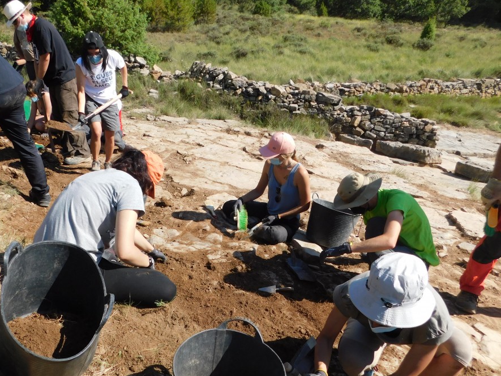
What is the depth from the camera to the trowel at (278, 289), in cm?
313.1
